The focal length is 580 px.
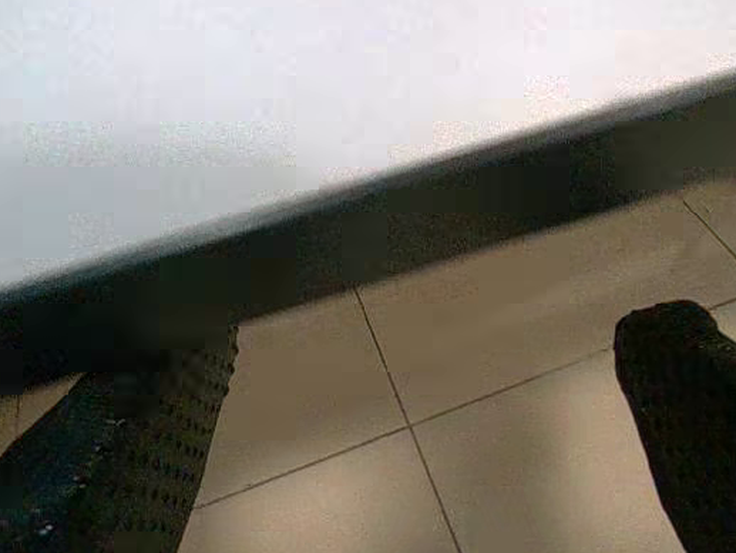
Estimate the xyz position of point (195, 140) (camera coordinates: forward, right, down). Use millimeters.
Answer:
(66, -20, -15)

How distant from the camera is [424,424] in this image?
2.614 feet

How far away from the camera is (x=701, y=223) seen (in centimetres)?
89.9

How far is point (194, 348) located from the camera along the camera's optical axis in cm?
8.0

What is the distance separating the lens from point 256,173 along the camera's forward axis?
0.200ft

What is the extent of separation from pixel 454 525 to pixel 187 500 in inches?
27.79

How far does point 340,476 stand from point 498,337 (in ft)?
0.99

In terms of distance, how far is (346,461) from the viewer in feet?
2.59

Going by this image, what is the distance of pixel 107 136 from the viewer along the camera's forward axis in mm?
68

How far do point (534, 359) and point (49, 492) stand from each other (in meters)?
0.81

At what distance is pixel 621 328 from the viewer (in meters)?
0.10

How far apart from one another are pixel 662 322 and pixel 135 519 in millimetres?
79

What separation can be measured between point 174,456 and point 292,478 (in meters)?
0.76

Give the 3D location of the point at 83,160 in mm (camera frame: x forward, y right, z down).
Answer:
(67, -33, -13)

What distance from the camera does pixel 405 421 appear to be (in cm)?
80.5

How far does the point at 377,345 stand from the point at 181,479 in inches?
31.58

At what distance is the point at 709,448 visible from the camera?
0.07 meters

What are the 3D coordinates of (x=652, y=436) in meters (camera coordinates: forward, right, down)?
(0.088, 0.045, 0.025)
